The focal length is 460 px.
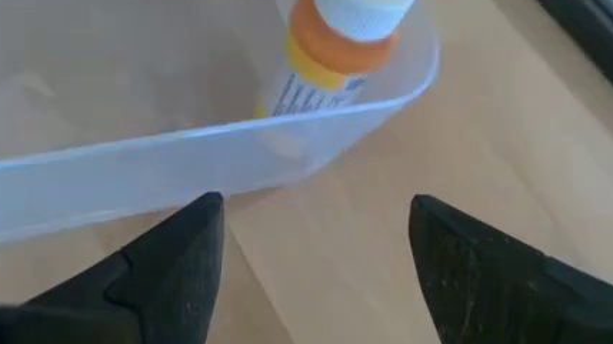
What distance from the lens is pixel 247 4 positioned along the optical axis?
23.6 cm

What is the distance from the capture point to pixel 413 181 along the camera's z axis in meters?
0.222

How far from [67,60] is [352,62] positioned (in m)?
0.135

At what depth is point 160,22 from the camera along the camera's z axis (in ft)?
0.717

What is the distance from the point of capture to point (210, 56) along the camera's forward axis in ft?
0.719

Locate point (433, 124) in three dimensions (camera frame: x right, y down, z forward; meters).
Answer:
(0.063, -0.024, 0.237)

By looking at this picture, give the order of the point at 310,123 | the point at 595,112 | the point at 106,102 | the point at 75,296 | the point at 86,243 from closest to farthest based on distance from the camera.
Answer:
the point at 75,296 → the point at 310,123 → the point at 86,243 → the point at 106,102 → the point at 595,112

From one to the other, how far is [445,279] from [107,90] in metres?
0.166

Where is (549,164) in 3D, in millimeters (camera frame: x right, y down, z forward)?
(124, -4, 247)

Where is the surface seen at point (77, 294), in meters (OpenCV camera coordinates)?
(-0.030, 0.016, 0.061)

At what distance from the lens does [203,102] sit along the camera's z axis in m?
0.209

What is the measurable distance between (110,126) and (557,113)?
0.232 m

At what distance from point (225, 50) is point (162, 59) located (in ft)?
0.100

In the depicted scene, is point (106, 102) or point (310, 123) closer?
point (310, 123)

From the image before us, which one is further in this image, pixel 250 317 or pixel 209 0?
pixel 209 0

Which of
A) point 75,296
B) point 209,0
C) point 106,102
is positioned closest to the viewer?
point 75,296

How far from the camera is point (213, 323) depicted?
0.176 metres

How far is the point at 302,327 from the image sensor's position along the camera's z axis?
0.604ft

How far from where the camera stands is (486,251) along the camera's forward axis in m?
0.080

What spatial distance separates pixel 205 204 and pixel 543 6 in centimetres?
28.1

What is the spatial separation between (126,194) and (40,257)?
0.047 m

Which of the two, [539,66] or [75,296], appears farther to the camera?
[539,66]

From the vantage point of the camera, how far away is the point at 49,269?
16.7 cm
